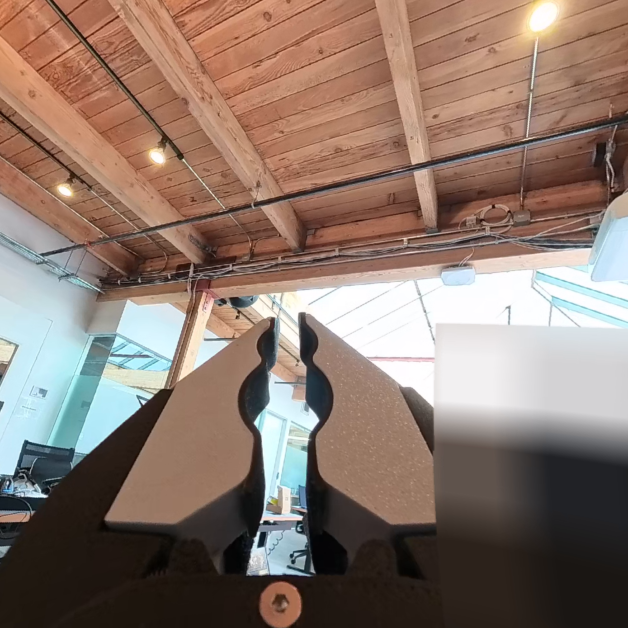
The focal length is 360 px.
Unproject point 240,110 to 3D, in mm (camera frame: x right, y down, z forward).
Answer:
(-545, -1420, 2726)

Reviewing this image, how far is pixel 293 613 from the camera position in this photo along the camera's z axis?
1.81 inches

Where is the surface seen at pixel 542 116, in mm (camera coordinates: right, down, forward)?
(1388, -1187, 2493)

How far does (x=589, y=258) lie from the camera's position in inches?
97.69

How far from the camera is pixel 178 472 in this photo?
0.224 ft

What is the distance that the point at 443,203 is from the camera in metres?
3.23

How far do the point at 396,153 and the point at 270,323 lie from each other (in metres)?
3.03

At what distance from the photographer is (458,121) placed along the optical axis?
8.492 ft

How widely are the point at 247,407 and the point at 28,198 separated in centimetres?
473.9

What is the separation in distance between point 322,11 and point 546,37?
117.3 centimetres

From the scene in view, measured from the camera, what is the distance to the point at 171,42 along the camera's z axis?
223.7cm

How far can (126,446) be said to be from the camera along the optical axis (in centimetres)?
7.4

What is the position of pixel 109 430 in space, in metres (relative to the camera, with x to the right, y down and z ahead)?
(-2.554, 1.458, 4.208)

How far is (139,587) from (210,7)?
281.4 cm

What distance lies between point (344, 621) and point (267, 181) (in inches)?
130.32

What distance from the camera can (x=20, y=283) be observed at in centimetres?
404.8

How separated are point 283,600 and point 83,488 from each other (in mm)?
44

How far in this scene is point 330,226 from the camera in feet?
12.12
